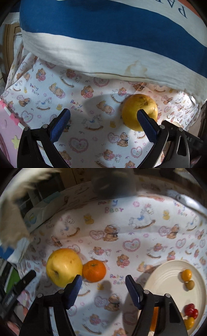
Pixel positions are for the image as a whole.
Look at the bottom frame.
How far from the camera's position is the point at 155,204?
0.083 metres

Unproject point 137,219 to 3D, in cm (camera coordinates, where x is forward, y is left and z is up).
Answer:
(10.8, -5.4, 5.6)

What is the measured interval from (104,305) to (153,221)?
17.7 cm

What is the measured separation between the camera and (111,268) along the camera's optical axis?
0.610 ft

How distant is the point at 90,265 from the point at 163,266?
154 mm

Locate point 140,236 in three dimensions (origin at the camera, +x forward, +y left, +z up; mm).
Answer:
(133, -69, 34)

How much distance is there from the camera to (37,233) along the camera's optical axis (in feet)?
0.490

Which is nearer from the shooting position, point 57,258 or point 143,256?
point 57,258

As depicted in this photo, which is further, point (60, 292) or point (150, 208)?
point (150, 208)

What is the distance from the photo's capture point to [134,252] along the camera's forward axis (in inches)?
6.36

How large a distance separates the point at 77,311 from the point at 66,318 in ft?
0.411

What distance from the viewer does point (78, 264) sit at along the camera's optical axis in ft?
0.506

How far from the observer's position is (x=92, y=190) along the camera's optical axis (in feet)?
0.531

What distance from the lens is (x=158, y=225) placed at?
0.107 m

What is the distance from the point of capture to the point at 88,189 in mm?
163

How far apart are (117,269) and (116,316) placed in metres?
0.107
